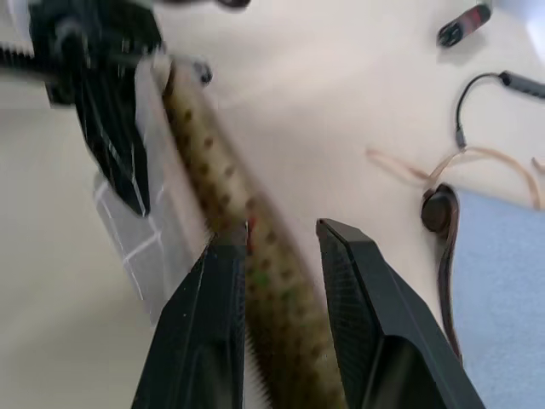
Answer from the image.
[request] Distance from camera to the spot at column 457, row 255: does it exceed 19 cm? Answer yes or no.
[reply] yes
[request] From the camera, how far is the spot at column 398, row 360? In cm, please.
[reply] 5.9
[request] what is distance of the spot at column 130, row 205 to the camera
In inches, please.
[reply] 5.1
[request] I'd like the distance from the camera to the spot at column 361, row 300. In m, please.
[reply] 0.065
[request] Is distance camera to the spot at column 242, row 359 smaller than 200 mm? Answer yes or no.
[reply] yes
